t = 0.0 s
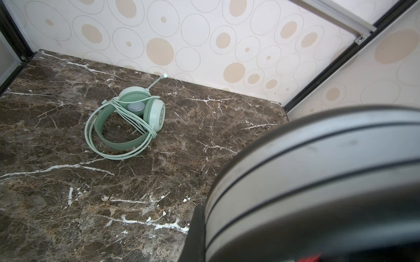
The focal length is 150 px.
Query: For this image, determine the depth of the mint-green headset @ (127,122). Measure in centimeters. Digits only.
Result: 49
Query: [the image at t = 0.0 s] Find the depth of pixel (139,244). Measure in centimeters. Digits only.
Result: 35
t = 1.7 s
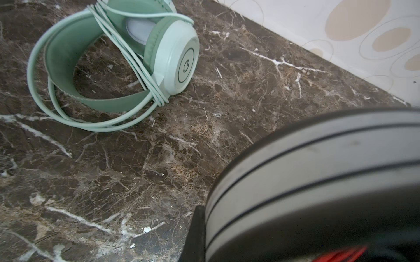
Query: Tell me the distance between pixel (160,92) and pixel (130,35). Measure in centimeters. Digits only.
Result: 10
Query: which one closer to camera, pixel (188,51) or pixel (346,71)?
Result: pixel (188,51)
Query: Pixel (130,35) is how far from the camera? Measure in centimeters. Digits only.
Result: 22
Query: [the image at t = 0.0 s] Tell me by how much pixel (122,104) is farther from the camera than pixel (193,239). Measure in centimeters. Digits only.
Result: 37
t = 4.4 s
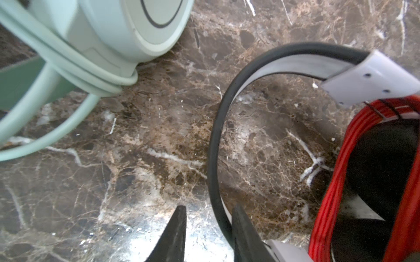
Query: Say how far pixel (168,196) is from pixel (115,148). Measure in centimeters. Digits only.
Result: 6
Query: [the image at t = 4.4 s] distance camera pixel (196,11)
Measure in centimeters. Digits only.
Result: 14
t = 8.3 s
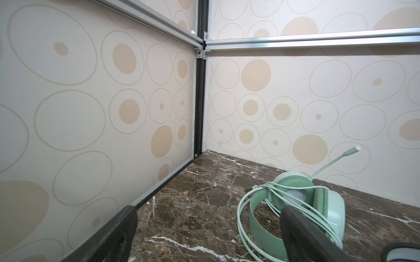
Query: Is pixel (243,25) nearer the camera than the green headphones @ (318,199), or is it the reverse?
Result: green headphones @ (318,199)
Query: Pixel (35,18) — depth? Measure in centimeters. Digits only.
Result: 21
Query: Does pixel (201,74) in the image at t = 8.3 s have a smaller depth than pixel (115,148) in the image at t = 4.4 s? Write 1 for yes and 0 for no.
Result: 0
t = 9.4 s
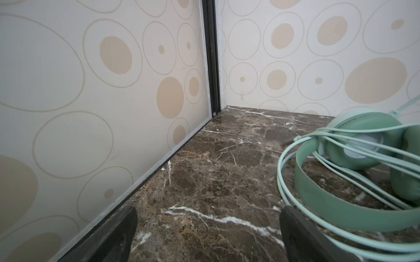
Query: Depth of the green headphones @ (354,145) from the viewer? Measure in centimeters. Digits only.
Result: 22
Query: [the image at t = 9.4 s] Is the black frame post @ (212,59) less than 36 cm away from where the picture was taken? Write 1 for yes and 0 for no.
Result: 0
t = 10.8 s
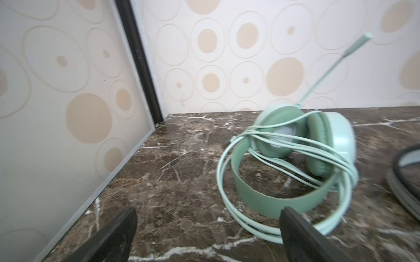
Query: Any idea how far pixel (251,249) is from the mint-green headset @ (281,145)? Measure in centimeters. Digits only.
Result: 14
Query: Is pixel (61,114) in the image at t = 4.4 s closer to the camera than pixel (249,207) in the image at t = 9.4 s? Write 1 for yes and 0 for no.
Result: 1
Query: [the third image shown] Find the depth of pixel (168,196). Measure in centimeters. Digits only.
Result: 12
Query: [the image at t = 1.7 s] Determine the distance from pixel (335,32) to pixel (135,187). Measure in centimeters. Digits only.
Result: 54
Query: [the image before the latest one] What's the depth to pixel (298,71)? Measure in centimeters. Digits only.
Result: 43
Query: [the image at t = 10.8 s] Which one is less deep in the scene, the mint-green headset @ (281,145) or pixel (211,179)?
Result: mint-green headset @ (281,145)
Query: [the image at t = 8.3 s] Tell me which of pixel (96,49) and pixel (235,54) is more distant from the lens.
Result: pixel (235,54)
